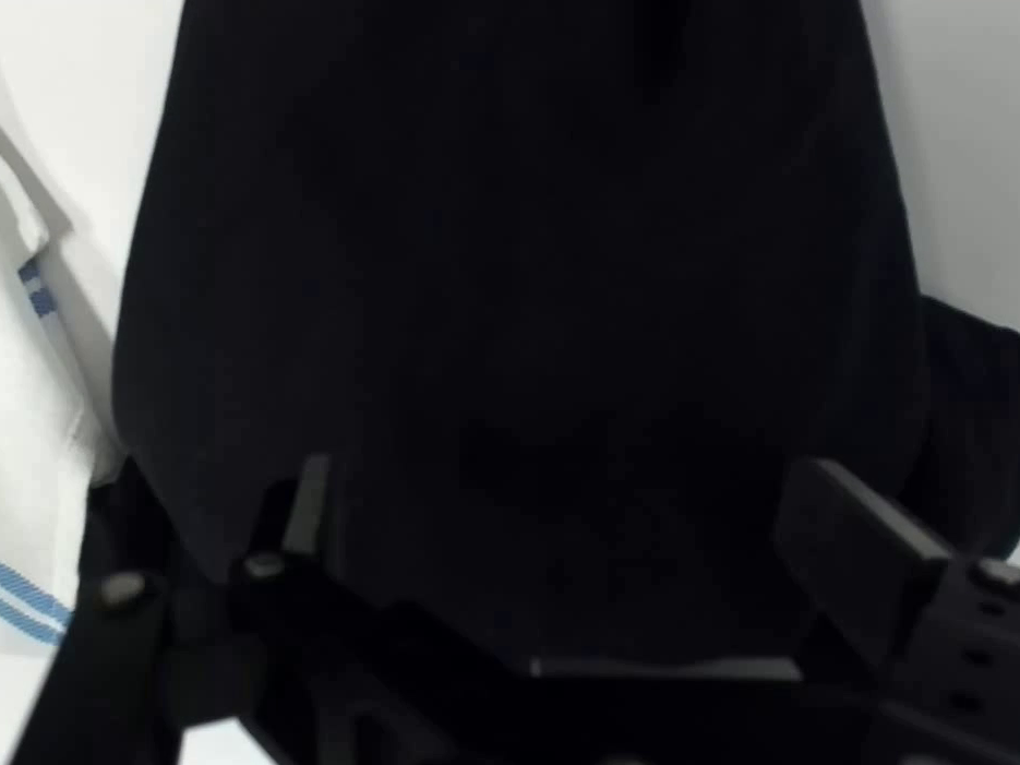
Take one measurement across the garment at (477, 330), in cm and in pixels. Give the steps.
Physical size ~ 20.3 cm
Opposite edges: (119, 330), (925, 330)
Size in the image = 925 - 119 = 806 px
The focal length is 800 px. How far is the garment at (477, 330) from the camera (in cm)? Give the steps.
Depth = focal length * physical size / size in the image = 800 * 20.3 / 806 = 20.1 cm
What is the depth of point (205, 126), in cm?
19.9
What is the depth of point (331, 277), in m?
0.200
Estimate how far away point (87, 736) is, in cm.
8.3
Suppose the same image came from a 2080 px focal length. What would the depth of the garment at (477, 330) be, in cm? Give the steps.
Depth = focal length * physical size / size in the image = 2080 * 20.3 / 806 = 52.4 cm
